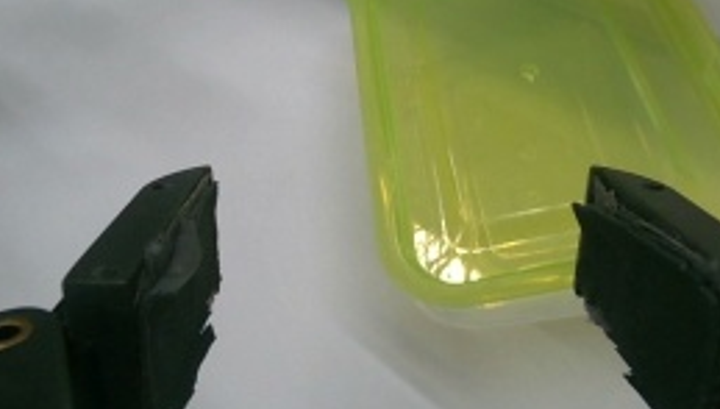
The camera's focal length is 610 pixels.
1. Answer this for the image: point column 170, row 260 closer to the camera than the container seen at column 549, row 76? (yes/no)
yes
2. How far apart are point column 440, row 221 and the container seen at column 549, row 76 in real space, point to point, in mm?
About 80 millimeters apart.
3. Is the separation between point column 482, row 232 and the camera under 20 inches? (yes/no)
yes
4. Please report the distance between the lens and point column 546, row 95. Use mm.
About 249 millimeters from the camera.
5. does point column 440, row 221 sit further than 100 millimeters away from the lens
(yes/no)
yes
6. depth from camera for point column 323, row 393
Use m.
The camera is 0.211 meters from point column 323, row 393.
